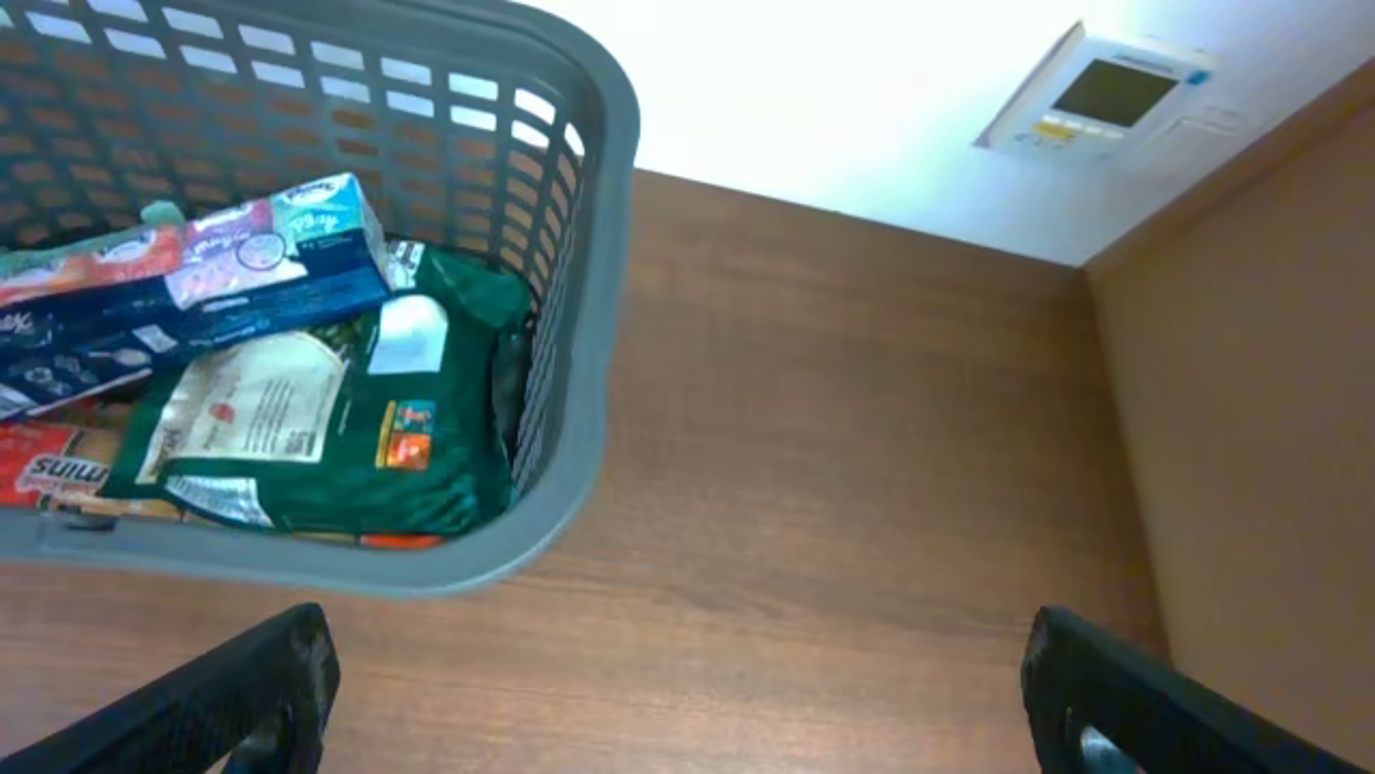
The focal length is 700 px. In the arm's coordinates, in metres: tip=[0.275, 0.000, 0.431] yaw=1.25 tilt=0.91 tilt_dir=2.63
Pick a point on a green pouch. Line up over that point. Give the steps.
Green pouch: at (316, 431)
Spot straight below the gripper: (527, 707)
Offset right in the image ≈ -0.141 m
Offset up in the image ≈ 0.141 m
Image right, in the arm's axes = (cos(yaw), sin(yaw)) = (cos(1.25), sin(1.25)) = (0.315, 0.949)
Image up, in the arm's axes = (-sin(yaw), cos(yaw)) = (-0.949, 0.315)
Move = offset right * image right + offset up * image up = -0.141 * (0.315, 0.949) + 0.141 * (-0.949, 0.315) = (-0.178, -0.089) m
New position = tip + move = (0.275, 0.000) + (-0.178, -0.089) = (0.097, -0.089) m
Distance to move = sqrt((-0.178)^2 + (-0.089)^2) = 0.199 m
Lined up already (within 0.02 m)? 0.199 >= 0.02, so no
